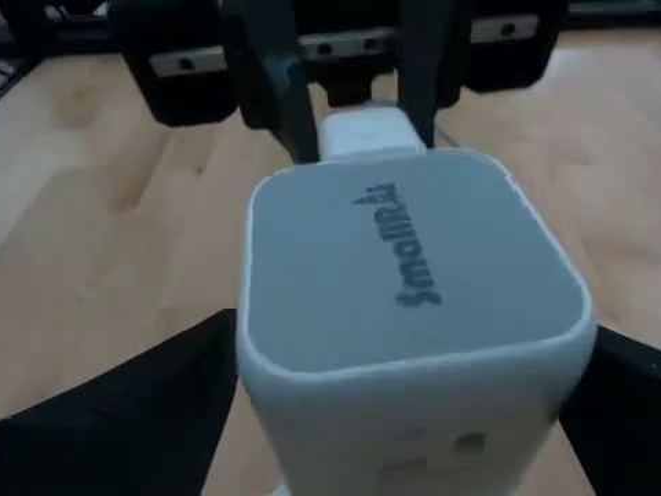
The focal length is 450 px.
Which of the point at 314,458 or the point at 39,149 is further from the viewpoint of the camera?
the point at 39,149

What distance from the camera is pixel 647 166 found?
0.325 meters

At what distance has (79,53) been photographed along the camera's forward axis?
0.550 metres

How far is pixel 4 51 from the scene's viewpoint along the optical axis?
1.787ft

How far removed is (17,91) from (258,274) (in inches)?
22.00

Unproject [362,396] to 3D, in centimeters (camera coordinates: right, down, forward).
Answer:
(0.5, 2.2, 6.5)

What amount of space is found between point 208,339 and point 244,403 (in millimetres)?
145

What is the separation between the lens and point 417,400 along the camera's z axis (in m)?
0.066

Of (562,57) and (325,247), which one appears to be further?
(562,57)

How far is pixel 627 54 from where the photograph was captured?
0.449 meters

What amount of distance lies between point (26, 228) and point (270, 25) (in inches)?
10.43

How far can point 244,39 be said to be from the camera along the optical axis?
0.562 ft

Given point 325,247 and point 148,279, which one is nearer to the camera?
point 325,247

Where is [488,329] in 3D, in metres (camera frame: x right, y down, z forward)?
(0.024, 0.012, 0.067)

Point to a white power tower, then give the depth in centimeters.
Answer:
[406,262], 7.8 centimeters

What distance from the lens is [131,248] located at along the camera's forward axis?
30.6 centimetres

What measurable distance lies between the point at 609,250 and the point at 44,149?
1.508 ft

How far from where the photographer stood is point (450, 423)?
2.81 inches
